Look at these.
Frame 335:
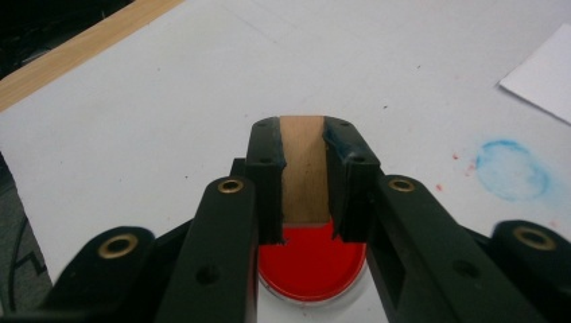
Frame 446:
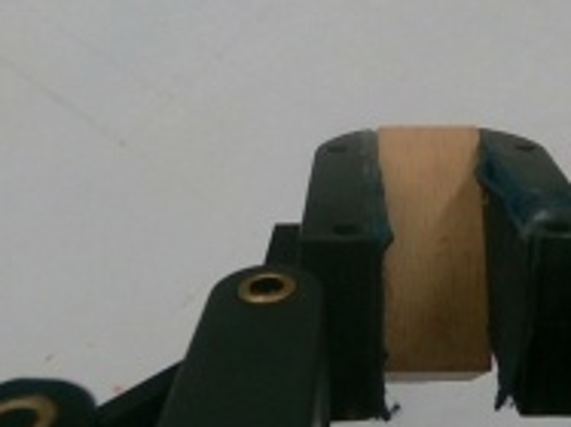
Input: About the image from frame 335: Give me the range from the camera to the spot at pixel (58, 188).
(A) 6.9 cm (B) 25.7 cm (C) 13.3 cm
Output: (B) 25.7 cm
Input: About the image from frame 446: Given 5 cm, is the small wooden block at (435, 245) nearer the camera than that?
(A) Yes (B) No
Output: (B) No
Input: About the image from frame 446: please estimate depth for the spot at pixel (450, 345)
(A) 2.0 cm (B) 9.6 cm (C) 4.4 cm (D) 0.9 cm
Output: (B) 9.6 cm
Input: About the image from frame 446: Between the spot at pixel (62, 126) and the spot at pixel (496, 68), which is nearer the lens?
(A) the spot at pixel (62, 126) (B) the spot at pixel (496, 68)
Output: (B) the spot at pixel (496, 68)
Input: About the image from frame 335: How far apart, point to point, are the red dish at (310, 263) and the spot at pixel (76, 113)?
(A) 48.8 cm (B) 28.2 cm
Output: (B) 28.2 cm
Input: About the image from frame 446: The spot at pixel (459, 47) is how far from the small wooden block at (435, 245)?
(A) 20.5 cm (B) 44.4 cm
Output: (A) 20.5 cm
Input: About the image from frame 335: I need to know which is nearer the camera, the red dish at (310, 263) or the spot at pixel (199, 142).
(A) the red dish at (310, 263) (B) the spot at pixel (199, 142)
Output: (A) the red dish at (310, 263)
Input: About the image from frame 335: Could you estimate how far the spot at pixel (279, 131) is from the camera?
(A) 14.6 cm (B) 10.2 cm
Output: (B) 10.2 cm
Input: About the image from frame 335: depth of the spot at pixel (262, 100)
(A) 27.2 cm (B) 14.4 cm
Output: (A) 27.2 cm
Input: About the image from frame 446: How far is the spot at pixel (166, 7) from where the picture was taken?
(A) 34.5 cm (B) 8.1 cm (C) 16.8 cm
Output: (A) 34.5 cm
